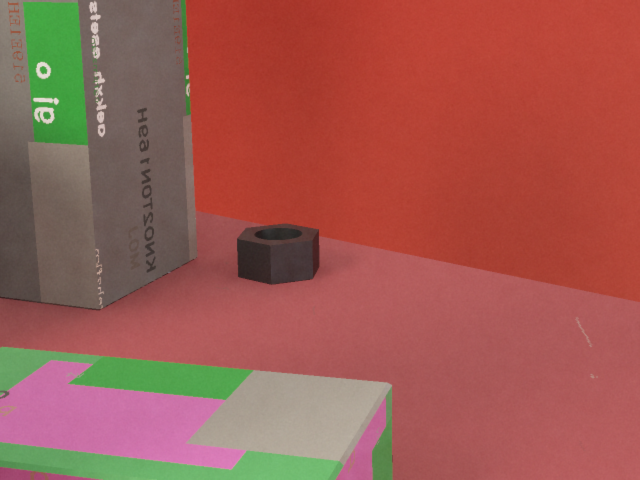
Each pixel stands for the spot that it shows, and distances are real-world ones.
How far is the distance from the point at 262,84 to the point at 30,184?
450 mm

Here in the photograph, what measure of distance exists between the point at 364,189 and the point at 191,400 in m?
0.54

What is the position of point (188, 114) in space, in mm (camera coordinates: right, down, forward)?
(-45, -43, 395)

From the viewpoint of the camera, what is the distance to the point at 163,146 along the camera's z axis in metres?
0.38

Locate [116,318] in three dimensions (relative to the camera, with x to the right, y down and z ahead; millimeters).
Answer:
(-62, 24, 348)

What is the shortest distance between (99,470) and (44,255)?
0.18 metres

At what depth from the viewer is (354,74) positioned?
735 millimetres

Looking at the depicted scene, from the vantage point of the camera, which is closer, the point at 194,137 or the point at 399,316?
the point at 399,316

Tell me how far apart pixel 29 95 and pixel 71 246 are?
0.05 m

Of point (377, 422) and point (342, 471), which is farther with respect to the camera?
point (377, 422)

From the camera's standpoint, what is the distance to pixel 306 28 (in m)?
0.75

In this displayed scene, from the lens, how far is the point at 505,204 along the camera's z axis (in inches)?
26.75

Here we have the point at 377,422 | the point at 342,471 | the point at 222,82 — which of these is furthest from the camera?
the point at 222,82

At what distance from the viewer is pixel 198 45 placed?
0.82m

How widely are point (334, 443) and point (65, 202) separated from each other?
176 millimetres

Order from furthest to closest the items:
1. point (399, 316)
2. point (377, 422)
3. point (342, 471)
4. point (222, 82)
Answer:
point (222, 82) → point (399, 316) → point (377, 422) → point (342, 471)

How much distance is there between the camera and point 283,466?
0.19m

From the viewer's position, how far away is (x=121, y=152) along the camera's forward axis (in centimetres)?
35.8

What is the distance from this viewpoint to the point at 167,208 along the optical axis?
1.271 ft

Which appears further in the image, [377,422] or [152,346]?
[152,346]

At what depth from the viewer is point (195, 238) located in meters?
0.41

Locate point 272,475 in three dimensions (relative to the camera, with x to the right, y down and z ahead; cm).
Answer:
(-0.8, 3.9, 18.8)

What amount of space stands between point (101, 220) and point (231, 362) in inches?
2.79
